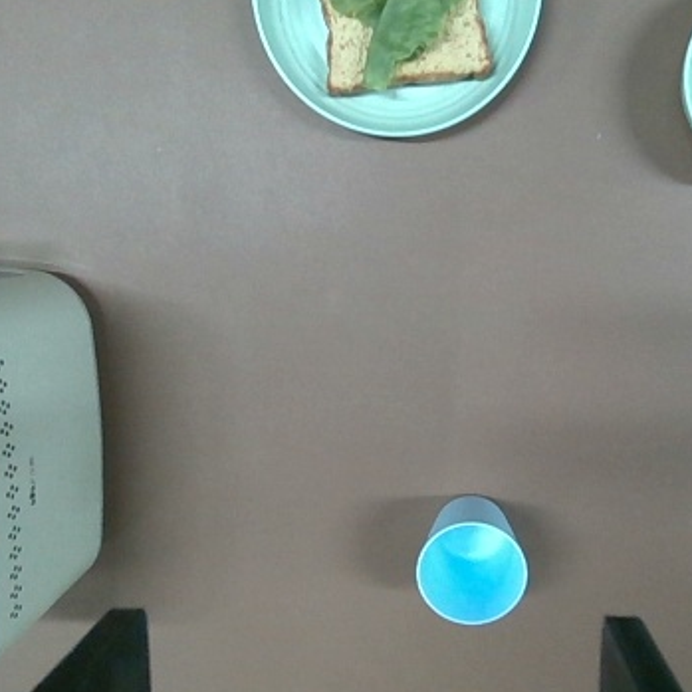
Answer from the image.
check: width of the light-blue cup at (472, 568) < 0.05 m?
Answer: no
